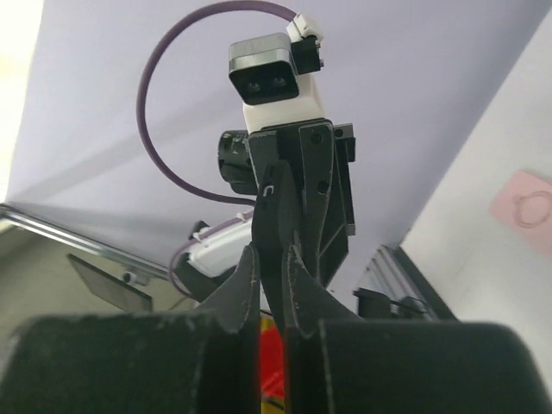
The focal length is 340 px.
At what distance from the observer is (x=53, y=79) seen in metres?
0.72

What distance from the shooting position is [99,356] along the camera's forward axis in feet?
0.10

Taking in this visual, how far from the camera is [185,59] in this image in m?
0.71

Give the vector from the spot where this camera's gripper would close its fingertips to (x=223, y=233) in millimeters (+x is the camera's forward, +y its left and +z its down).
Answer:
(318, 72, 13)

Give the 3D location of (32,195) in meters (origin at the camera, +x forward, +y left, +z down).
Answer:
(0.820, 0.603, -0.040)

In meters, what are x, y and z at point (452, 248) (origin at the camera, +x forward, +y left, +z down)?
(0.616, -0.323, 0.069)

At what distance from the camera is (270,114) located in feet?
0.81

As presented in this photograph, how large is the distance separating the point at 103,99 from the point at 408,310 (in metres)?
0.77

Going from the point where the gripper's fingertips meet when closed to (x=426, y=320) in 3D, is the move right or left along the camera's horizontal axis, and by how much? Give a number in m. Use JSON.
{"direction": "right", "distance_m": 0.016}

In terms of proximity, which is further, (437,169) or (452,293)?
(437,169)

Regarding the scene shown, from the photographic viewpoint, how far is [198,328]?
1.46 inches

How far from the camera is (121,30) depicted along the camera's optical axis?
689mm

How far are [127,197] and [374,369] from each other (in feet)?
2.87

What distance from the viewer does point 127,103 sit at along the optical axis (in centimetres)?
74.1

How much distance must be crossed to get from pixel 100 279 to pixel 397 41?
0.83 m

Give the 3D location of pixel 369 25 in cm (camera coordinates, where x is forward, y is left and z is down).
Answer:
(69.4, -19.3, -38.7)

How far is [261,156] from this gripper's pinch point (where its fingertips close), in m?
0.10

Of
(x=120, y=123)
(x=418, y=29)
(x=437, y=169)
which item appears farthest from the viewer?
(x=437, y=169)

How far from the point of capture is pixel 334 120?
2.520 feet

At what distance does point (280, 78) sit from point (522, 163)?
50.3 centimetres

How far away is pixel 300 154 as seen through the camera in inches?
9.45

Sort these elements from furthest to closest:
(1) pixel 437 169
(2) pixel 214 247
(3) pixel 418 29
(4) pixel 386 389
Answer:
(1) pixel 437 169
(3) pixel 418 29
(2) pixel 214 247
(4) pixel 386 389

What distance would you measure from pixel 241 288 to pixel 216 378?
0.161 ft

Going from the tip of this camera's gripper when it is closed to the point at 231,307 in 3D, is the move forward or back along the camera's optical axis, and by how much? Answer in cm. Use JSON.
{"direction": "back", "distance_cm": 7.0}

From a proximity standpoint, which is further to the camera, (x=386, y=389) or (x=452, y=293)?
(x=452, y=293)

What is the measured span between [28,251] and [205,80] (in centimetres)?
181.6

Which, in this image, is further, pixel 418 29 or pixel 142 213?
pixel 142 213
